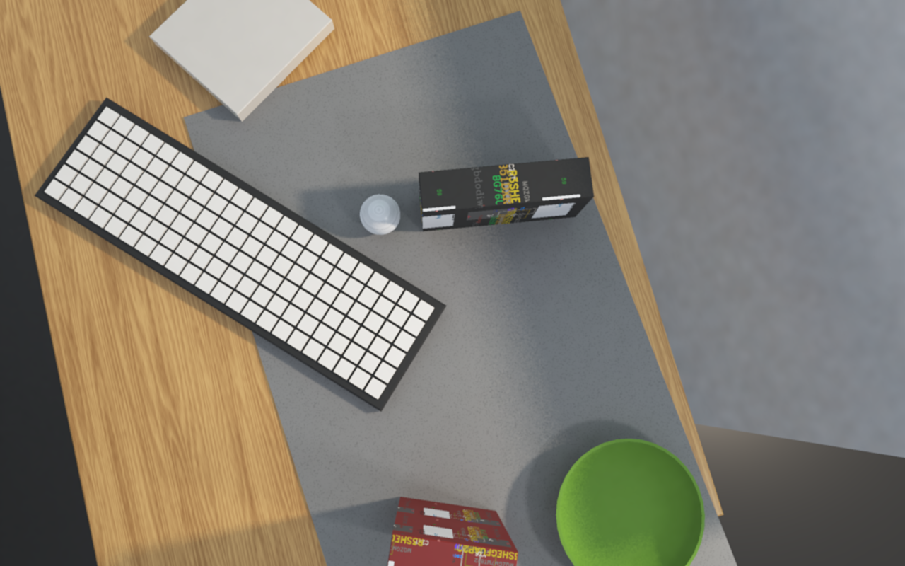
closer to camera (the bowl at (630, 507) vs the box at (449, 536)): the box
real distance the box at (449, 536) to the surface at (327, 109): 0.472 meters
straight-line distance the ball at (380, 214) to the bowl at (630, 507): 0.400 meters
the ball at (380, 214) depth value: 0.717 meters
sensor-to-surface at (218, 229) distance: 0.734 meters
